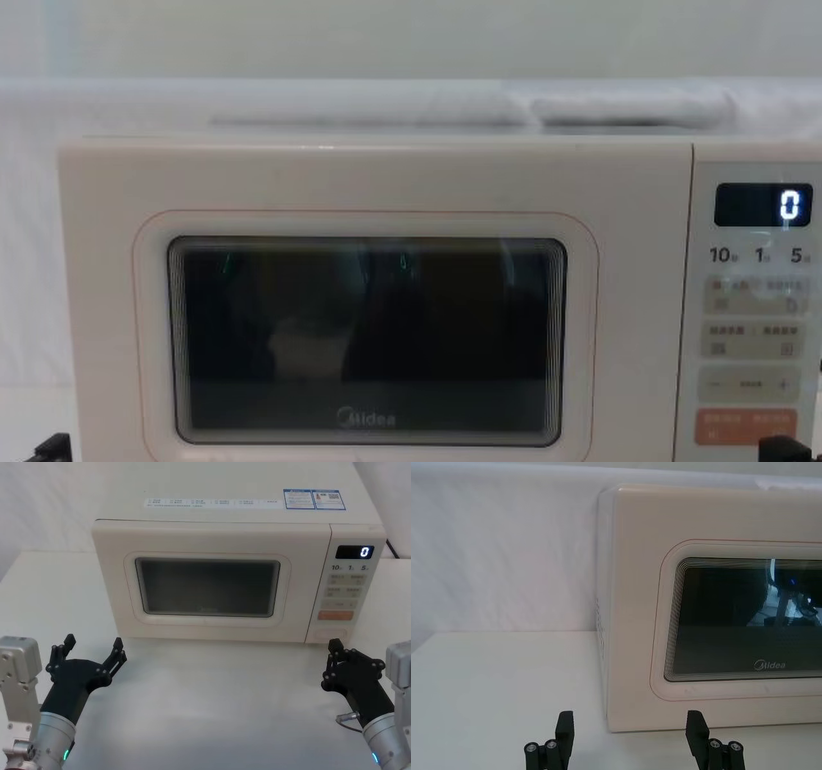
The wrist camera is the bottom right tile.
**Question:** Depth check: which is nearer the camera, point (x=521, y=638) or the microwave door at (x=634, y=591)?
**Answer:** The microwave door at (x=634, y=591)

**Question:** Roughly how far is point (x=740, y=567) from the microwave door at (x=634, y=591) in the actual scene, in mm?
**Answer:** 95 millimetres

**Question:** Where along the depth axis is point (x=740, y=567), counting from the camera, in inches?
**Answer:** 9.9 inches

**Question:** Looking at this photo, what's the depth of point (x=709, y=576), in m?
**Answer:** 0.251 metres

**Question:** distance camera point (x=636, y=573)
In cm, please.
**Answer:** 23.7 centimetres

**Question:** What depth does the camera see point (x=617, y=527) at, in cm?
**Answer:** 22.2 centimetres

